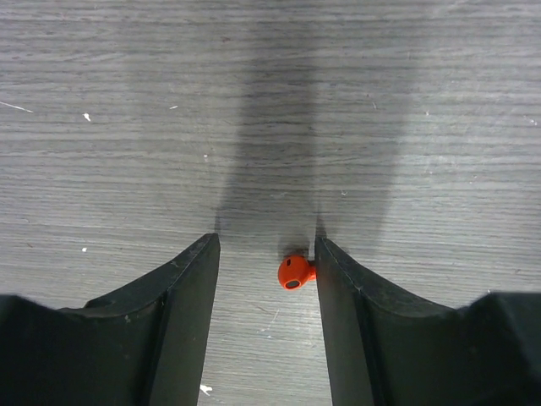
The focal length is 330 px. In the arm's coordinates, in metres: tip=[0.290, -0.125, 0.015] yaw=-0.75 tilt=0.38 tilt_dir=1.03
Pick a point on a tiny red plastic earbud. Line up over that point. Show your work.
Tiny red plastic earbud: at (296, 271)
Going straight down, the gripper lands at: (266, 238)
Gap right in the image ≈ 0.014 m
Gap up in the image ≈ -0.011 m
Image right, in the arm's axes = (cos(yaw), sin(yaw)) = (cos(-0.75), sin(-0.75)) = (0.732, -0.682)
Image up, in the arm's axes = (-sin(yaw), cos(yaw)) = (0.682, 0.732)
Move = gap right * image right + gap up * image up = 0.014 * (0.732, -0.682) + (-0.011) * (0.682, 0.732) = (0.003, -0.018) m
Goal = tip + move = (0.290, -0.125) + (0.003, -0.018) = (0.293, -0.143) m
Length of the move = sqrt(0.003^2 + (-0.018)^2) = 0.018 m
Lined up before moving (within 0.02 m)? 0.018 < 0.02, so yes
